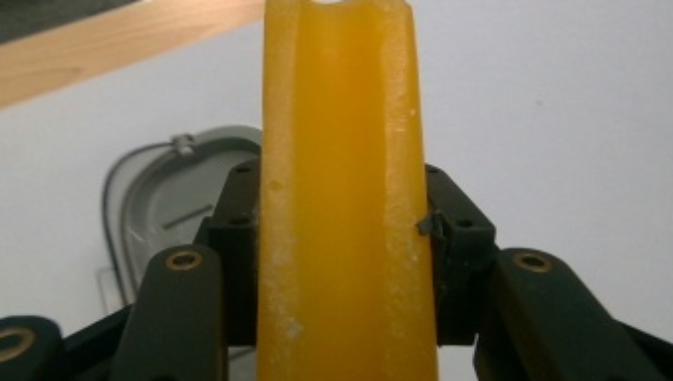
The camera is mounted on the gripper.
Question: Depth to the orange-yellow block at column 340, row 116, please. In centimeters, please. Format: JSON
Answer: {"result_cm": 9}

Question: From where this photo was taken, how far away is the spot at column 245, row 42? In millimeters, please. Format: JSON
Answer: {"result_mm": 267}

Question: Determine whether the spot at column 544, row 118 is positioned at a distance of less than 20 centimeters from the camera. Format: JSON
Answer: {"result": false}

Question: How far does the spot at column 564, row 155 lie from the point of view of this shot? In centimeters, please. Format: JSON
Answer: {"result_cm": 27}

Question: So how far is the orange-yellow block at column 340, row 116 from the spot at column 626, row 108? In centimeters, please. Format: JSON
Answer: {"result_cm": 28}

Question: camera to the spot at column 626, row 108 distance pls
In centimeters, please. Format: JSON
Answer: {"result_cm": 29}

